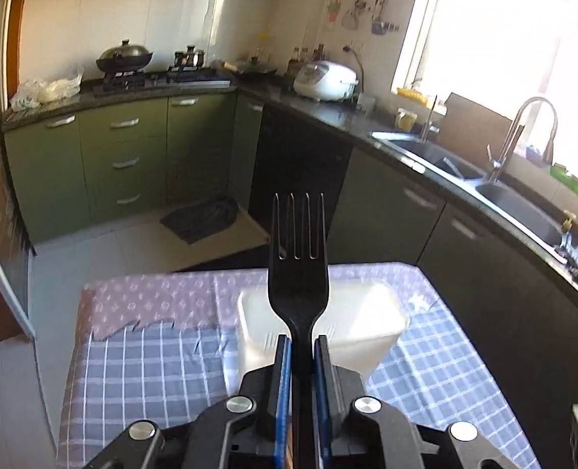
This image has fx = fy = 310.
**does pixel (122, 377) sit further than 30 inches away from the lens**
no

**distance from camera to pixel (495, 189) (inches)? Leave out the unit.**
40

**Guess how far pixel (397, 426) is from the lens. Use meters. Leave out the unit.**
0.06

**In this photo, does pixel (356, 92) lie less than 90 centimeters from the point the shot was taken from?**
no

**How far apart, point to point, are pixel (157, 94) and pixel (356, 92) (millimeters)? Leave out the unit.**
1065

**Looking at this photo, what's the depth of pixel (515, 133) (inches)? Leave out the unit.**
36

